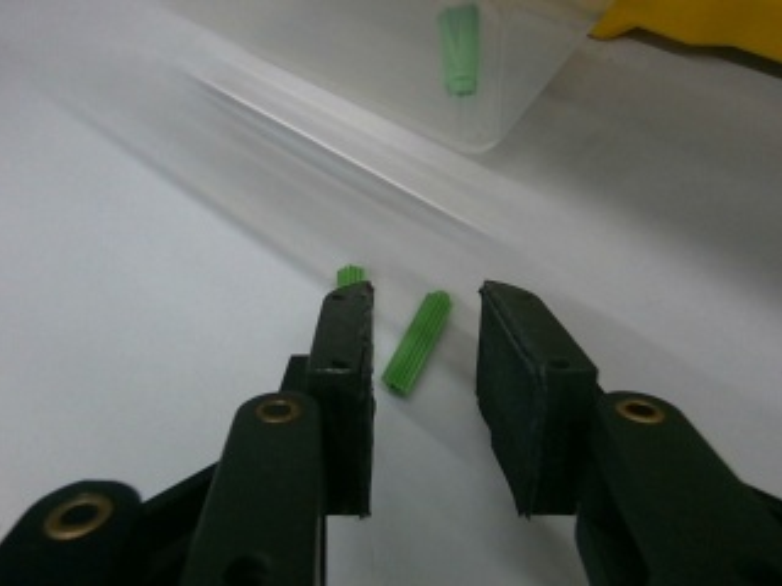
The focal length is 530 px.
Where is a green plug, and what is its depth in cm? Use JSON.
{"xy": [416, 343], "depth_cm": 12.0}
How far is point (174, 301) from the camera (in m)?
0.137
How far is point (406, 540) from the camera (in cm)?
10.4
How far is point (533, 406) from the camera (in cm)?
7.2
